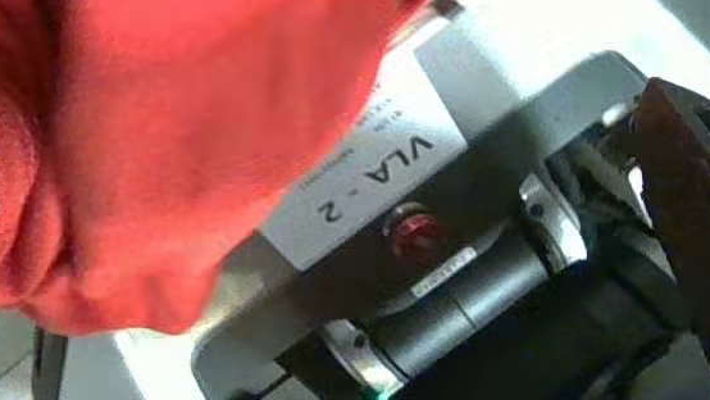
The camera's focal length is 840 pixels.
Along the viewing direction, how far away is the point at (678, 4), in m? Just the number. 0.428
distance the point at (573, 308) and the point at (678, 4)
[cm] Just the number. 16.0
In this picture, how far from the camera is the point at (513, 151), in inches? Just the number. 17.1
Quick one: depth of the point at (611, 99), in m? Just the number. 0.447
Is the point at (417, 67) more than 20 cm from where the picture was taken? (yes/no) yes
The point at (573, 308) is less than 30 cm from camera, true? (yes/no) no
